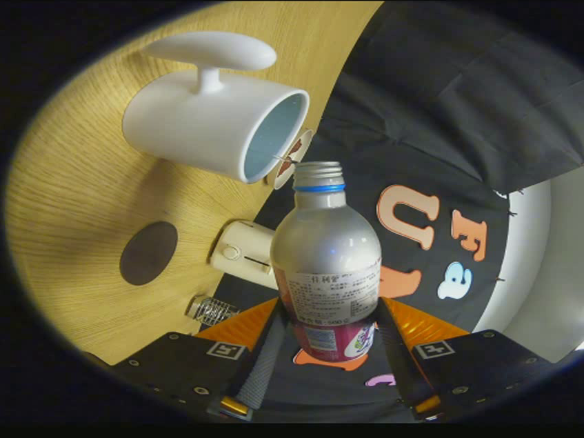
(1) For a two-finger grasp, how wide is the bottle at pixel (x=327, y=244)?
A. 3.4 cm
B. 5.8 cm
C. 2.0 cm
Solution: B. 5.8 cm
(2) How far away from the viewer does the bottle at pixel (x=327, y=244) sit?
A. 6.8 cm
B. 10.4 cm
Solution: B. 10.4 cm
